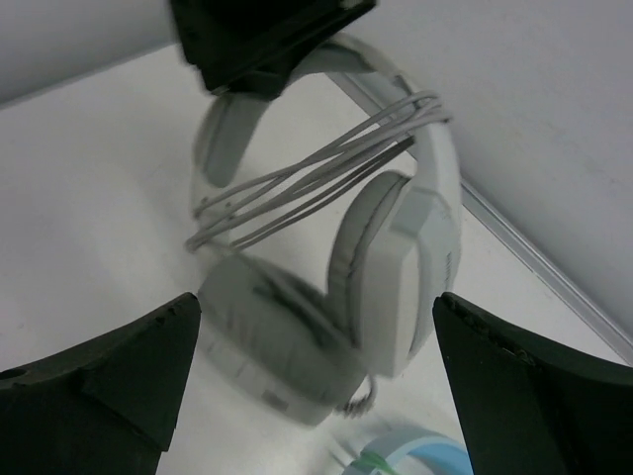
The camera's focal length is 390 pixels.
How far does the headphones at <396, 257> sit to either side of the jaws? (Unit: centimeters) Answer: Right by 3.7 centimeters
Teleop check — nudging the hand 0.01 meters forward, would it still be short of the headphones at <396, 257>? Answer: Yep
